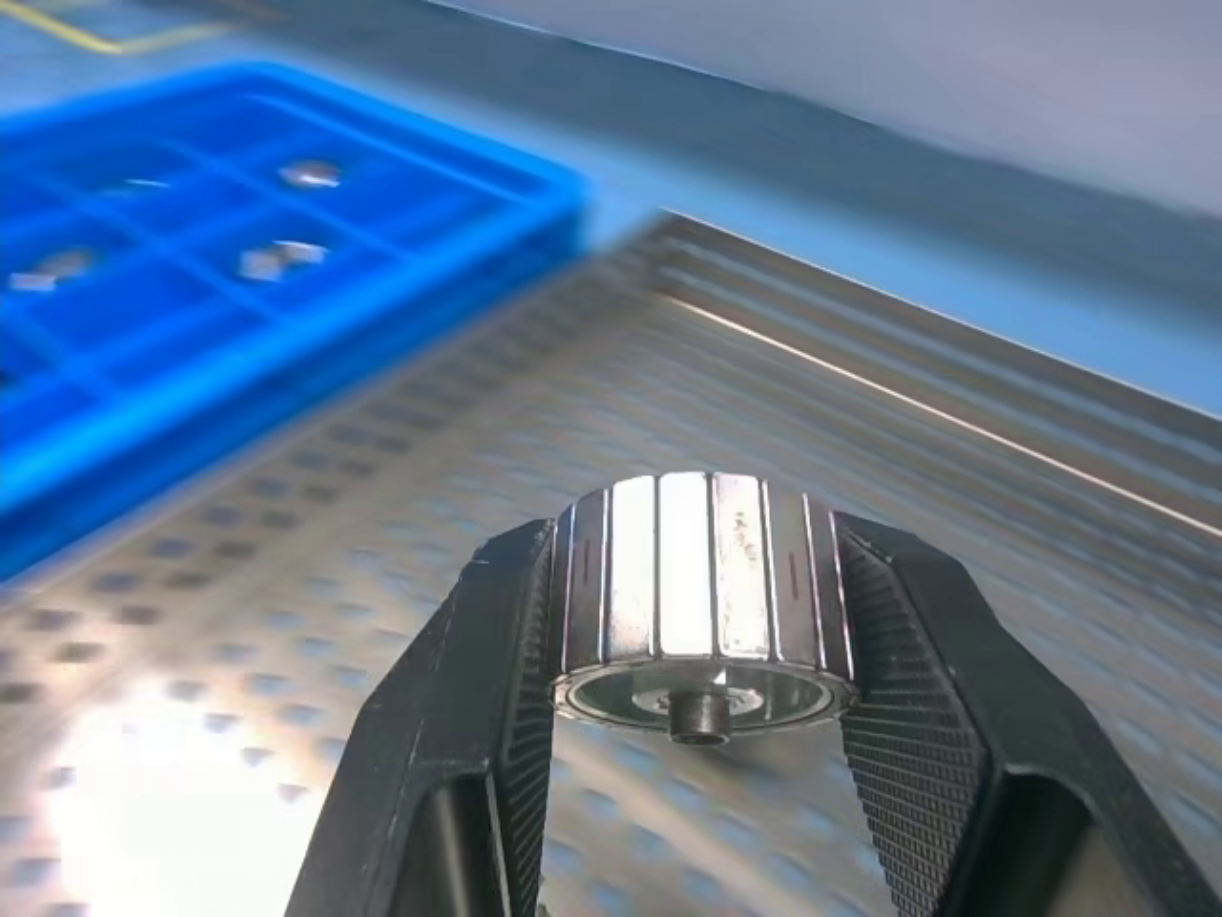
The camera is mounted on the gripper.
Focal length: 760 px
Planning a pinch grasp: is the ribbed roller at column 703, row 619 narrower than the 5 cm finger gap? yes
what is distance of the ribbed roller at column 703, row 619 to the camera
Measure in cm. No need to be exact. 7
